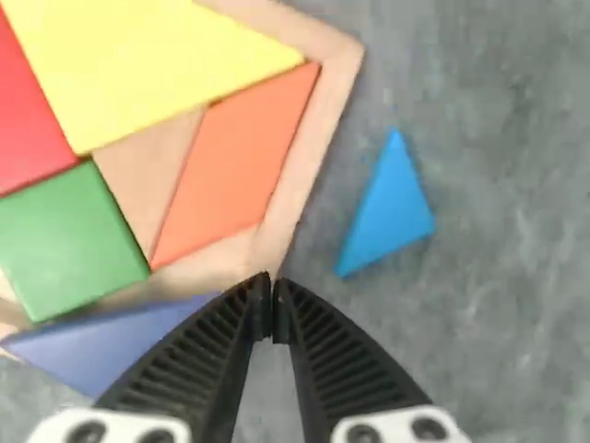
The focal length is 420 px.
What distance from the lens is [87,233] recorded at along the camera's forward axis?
0.118m

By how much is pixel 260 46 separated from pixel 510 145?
0.086 m

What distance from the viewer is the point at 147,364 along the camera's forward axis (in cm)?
8.8

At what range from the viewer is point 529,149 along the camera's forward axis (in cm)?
13.8

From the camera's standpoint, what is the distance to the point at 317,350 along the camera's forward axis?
96mm

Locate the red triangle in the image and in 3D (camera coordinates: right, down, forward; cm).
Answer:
[29, 128], at (-7.0, -2.3, 11.2)

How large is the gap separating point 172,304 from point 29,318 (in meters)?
0.043

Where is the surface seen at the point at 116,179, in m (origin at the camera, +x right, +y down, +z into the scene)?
(-0.048, -0.010, 0.117)

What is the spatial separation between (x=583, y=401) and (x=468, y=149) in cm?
10.1

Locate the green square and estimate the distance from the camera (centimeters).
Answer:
(65,240), 11.7 centimeters

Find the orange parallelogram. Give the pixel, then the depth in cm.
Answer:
(239, 165), 11.9 cm

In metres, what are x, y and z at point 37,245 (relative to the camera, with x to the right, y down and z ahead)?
(-0.070, 0.008, 0.117)

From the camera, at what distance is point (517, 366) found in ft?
0.480

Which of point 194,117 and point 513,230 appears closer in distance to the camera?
point 194,117

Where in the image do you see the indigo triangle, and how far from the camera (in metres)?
(102, 341), 0.117 metres

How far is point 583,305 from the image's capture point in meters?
0.145

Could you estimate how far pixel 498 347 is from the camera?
0.145 meters

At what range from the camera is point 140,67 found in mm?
113

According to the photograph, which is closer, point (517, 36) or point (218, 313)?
point (218, 313)

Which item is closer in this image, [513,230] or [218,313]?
[218,313]

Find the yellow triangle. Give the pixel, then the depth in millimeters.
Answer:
(139, 56), 113 millimeters

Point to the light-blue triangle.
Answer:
(387,208)

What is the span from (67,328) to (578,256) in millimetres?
163
